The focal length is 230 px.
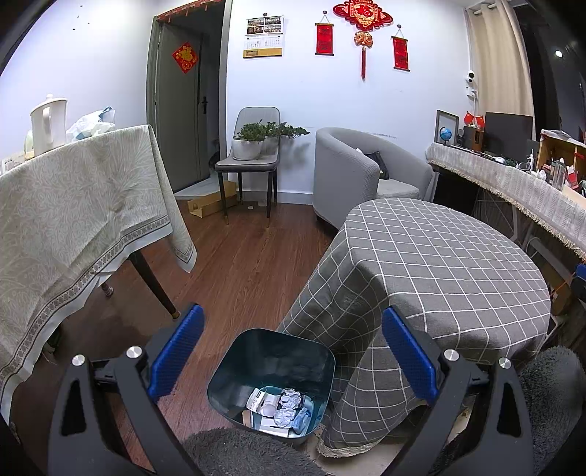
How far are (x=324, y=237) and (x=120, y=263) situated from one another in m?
1.182

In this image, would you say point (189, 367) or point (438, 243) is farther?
point (189, 367)

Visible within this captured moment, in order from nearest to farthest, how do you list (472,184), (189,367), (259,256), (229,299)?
(189,367) < (229,299) < (259,256) < (472,184)

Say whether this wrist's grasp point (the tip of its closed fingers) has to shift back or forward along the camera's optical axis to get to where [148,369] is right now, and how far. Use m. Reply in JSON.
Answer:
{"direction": "back", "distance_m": 0.074}

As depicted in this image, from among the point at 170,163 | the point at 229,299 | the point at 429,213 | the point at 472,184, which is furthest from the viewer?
the point at 170,163

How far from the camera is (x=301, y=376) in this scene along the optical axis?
53.7 centimetres

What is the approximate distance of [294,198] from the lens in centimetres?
189.8

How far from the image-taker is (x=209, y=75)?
2.096 m

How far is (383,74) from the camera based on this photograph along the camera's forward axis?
1294mm

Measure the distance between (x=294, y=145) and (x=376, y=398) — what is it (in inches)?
69.34

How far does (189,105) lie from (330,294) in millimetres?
2656

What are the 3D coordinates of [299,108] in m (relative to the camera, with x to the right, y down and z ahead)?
(0.064, -1.048, 1.534)

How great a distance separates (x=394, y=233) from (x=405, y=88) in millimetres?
1708

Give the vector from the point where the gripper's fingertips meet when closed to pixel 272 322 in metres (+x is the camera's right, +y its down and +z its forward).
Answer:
(-0.072, 0.278, 0.707)

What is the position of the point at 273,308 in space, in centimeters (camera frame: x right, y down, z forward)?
(-7.5, 27.2, 90.5)

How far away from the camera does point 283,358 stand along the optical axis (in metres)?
0.506

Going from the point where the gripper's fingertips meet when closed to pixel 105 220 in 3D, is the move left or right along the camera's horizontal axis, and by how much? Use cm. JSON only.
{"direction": "left", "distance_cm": 37.1}

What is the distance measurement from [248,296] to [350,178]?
2.494ft

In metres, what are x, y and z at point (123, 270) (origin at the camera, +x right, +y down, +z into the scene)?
(-0.975, 0.162, 1.037)

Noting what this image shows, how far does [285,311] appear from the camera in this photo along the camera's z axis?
2.922 ft

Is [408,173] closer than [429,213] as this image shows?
No

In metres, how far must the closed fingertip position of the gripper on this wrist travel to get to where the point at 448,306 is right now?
0.214

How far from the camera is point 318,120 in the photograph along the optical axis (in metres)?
1.569

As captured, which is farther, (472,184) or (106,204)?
(472,184)

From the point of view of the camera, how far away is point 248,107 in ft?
5.034

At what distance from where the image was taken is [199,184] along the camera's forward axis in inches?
96.66

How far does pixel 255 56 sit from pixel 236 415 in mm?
2136
